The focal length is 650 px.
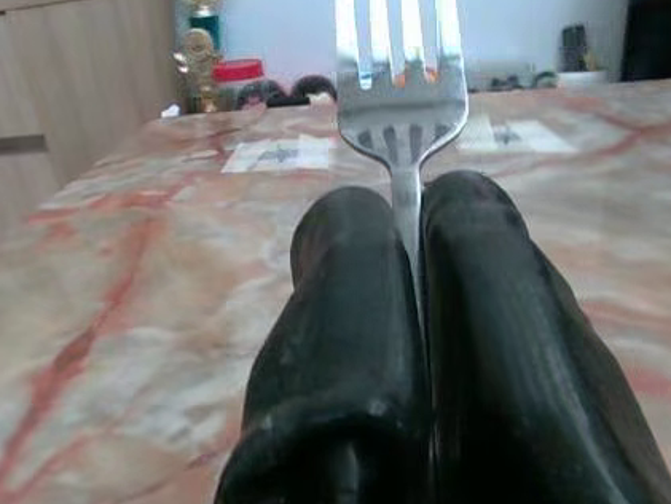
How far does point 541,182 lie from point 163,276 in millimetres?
292

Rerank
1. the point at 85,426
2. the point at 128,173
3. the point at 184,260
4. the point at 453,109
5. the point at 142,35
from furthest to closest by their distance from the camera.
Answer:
the point at 142,35
the point at 128,173
the point at 184,260
the point at 85,426
the point at 453,109

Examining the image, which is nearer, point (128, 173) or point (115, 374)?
point (115, 374)

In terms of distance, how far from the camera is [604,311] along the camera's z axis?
12.76 inches

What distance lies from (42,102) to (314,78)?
0.61 metres

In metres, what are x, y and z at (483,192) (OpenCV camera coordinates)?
(0.022, -0.009, 0.095)

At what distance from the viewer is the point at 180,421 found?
10.69 inches

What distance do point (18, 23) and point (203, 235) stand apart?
0.51m

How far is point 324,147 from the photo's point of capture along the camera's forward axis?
0.64m

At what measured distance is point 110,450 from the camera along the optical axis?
0.848 feet

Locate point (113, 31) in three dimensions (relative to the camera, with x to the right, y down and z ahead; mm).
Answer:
(-354, -352, 1027)

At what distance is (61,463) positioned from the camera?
255mm

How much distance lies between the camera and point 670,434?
24.1 cm

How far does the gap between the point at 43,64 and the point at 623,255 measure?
0.75 m

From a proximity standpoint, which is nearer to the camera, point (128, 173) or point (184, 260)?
point (184, 260)

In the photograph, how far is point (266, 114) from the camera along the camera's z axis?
2.618ft

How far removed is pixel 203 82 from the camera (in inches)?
49.32

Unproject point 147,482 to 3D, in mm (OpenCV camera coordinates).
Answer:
(-72, 88, 241)

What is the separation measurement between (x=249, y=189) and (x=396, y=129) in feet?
1.45

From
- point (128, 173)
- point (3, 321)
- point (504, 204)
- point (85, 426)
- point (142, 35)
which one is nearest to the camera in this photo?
point (504, 204)

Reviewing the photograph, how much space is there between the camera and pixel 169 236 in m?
0.47

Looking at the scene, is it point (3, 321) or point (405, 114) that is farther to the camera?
point (3, 321)
